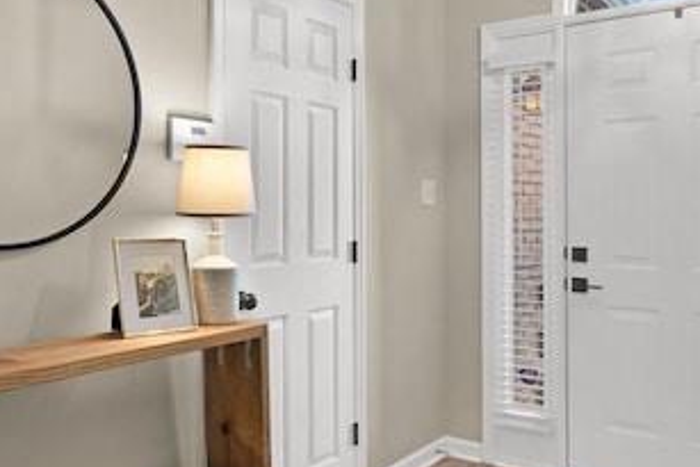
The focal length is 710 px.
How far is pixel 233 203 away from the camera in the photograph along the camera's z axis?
206cm

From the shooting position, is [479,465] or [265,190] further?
[479,465]

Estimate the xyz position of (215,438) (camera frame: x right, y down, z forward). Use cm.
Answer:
(-42, 63, 222)

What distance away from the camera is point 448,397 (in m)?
3.69

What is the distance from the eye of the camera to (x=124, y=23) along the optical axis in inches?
81.2

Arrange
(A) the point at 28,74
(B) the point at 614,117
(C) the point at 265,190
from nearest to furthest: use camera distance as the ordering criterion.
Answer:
(A) the point at 28,74 → (C) the point at 265,190 → (B) the point at 614,117

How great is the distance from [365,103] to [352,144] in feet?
0.70

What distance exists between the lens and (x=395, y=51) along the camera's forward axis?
3.28m

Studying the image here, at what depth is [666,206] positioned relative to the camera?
9.89 ft

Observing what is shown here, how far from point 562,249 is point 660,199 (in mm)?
483

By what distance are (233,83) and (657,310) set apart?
2.03 metres

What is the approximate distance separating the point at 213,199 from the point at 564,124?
6.19 ft

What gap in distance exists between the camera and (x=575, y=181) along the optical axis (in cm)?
323

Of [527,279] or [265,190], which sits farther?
[527,279]

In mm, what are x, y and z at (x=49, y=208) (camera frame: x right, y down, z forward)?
(-784, -68, 1858)

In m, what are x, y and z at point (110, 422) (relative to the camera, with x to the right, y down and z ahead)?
(-0.68, 0.54, 2.04)

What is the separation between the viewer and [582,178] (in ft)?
10.5

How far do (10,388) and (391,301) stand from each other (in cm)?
201

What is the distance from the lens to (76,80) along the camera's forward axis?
1920mm

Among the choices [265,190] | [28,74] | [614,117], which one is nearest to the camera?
[28,74]

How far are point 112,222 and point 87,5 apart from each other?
0.60 m

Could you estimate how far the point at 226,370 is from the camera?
220cm
